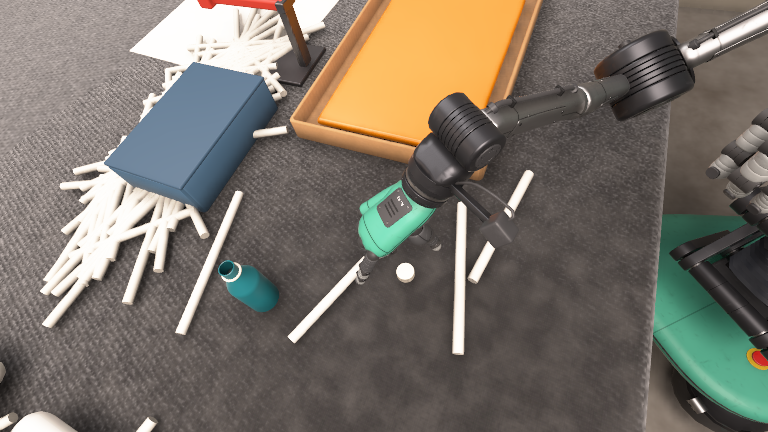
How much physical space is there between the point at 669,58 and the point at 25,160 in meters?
1.22

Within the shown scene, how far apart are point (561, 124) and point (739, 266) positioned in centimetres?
61.4

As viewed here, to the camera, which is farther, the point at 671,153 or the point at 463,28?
the point at 671,153

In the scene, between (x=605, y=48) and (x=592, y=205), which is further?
(x=605, y=48)

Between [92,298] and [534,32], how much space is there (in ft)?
3.31

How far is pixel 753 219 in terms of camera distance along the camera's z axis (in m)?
0.65

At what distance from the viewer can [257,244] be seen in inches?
25.81

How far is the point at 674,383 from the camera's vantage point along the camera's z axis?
3.308 ft

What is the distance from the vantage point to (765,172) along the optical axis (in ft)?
0.77

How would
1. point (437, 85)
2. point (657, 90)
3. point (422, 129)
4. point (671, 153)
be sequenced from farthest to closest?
point (671, 153)
point (437, 85)
point (422, 129)
point (657, 90)

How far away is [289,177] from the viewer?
72.0 cm

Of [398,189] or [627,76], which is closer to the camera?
[398,189]

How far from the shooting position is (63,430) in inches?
19.16

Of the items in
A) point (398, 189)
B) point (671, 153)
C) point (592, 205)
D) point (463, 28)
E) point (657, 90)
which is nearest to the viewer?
point (398, 189)

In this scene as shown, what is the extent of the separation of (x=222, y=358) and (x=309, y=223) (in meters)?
0.25

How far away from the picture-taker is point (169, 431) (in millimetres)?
525

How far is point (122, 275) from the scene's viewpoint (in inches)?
26.02

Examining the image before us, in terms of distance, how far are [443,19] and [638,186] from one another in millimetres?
540

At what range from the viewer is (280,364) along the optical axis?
55.0 cm

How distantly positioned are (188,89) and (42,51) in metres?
0.69

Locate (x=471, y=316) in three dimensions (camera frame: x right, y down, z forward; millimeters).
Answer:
(127, 146, 547)

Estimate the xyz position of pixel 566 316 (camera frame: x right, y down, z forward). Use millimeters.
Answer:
(256, 141, 530)

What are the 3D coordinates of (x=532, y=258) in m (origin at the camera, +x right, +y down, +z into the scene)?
(0.227, 0.065, 0.578)
